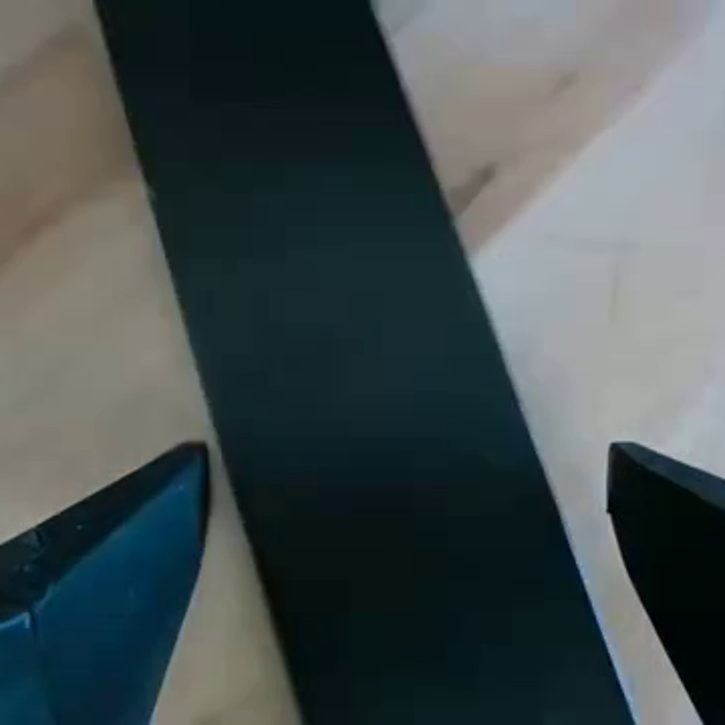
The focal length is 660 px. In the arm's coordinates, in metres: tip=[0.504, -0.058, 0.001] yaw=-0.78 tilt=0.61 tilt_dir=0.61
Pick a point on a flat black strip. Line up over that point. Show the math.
Flat black strip: pixel (331, 363)
Where the gripper would land: (403, 478)
Error right in the image: about -0.013 m
Error up in the image: about 0.021 m
Image right, in the arm's axes = (cos(yaw), sin(yaw)) = (cos(-0.78), sin(-0.78)) = (0.711, -0.703)
Image up, in the arm's axes = (-sin(yaw), cos(yaw)) = (0.703, 0.711)
Move = error right * image right + error up * image up = -0.013 * (0.711, -0.703) + 0.021 * (0.703, 0.711) = (0.006, 0.024) m
Goal = tip + move = (0.504, -0.058) + (0.006, 0.024) = (0.510, -0.034) m
Distance to move = sqrt(0.006^2 + 0.024^2) = 0.025 m
Lined up before the move (within 0.02 m)? 0.025 >= 0.02, so no
